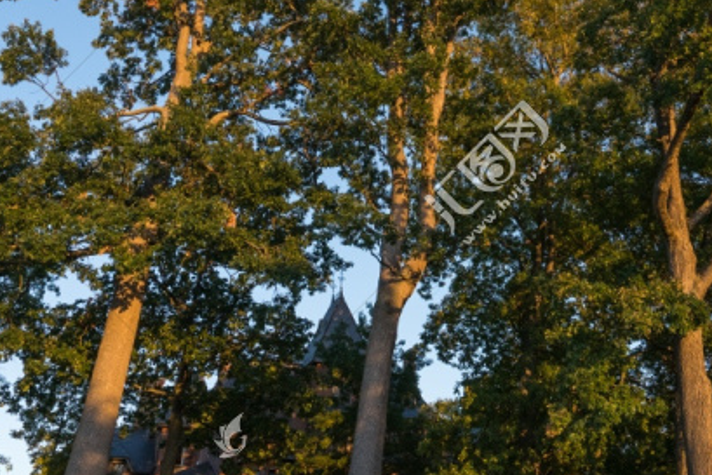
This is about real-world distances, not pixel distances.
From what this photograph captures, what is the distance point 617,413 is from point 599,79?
9697 mm

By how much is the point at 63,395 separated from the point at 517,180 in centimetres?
1977

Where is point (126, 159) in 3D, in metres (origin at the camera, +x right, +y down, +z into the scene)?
(-6.20, -2.28, 21.64)

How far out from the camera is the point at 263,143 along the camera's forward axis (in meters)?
24.4

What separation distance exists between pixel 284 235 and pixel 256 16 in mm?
7708

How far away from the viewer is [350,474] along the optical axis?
62.0ft

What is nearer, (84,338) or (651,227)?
(651,227)

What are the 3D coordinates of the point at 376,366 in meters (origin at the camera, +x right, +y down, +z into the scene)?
(0.66, 3.29, 19.38)

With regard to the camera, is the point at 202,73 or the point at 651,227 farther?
the point at 202,73

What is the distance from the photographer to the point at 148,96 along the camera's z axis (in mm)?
27618

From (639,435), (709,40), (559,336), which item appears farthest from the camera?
(639,435)

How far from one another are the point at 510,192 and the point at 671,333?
7.09 meters

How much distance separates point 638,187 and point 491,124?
472cm

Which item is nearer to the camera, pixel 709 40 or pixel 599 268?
pixel 709 40

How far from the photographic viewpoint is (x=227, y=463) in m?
30.4

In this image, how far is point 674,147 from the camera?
51.4ft

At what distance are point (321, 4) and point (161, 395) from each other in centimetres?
1688

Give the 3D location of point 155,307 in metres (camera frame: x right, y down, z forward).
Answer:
(-7.25, 2.49, 29.60)

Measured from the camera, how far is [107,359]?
21.8m

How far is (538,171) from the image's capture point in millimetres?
22184

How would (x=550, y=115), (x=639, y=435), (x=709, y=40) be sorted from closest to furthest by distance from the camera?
1. (x=709, y=40)
2. (x=550, y=115)
3. (x=639, y=435)

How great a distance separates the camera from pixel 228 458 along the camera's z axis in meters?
30.0

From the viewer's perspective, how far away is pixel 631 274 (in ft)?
54.9
